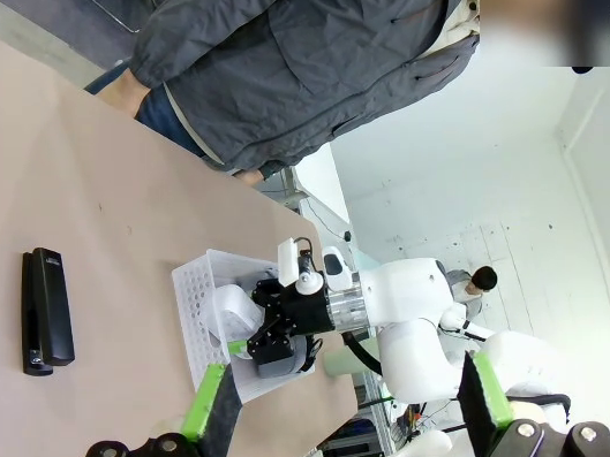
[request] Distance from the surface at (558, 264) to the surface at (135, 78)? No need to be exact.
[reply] 3599 millimeters
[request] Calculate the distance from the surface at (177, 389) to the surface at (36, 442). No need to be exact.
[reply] 235 millimeters
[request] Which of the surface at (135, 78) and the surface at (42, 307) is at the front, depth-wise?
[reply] The surface at (42, 307)
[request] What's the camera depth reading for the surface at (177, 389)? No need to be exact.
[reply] 515 millimeters
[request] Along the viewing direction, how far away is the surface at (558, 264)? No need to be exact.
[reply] 3165 millimeters
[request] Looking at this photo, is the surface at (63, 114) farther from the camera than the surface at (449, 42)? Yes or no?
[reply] No
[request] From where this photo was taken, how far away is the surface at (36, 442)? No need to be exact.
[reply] 295 millimeters
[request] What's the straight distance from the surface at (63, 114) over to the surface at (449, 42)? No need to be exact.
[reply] 647 millimeters
